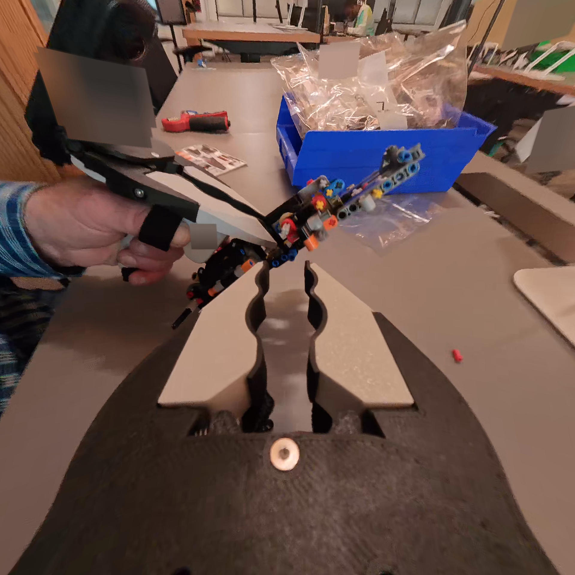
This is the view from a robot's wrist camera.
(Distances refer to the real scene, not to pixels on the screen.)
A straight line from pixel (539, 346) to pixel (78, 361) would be 0.426 m long.
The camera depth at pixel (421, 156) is 0.148 m.
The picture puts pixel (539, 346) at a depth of 0.232 m.
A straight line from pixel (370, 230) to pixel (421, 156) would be 0.196 m long.
